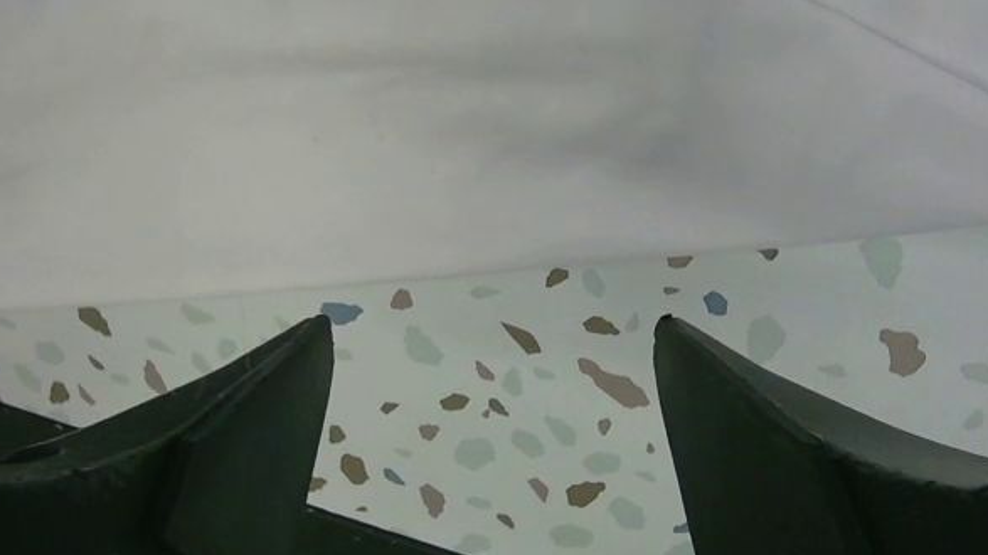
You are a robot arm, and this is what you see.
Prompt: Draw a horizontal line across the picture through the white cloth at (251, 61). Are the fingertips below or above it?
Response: In the picture, the fingertips are below the white cloth at (251, 61).

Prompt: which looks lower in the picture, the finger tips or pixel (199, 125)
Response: In the picture, the finger tips appear lower than pixel (199, 125).

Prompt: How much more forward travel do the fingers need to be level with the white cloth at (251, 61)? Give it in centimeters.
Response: 12.1 centimeters in the pointing direction.

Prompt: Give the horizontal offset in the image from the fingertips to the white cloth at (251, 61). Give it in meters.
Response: 0.087 meters left to line up with the white cloth at (251, 61).

